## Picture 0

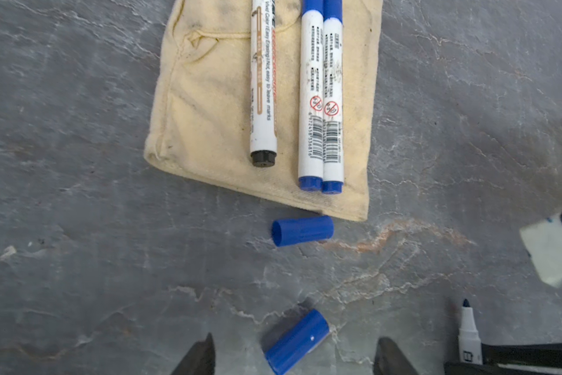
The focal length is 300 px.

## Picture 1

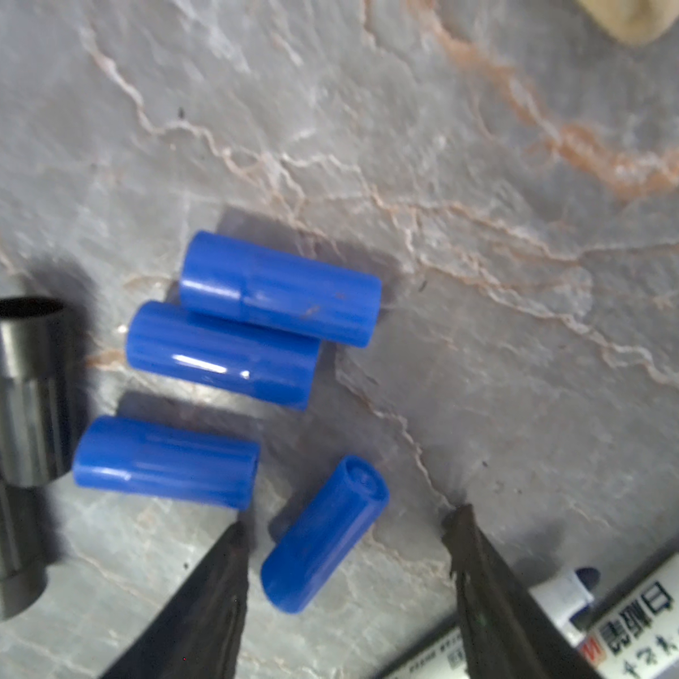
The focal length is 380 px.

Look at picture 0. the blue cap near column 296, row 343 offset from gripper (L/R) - right 0.006 m
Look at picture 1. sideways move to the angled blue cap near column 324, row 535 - left 0.005 m
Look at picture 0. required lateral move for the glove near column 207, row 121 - left
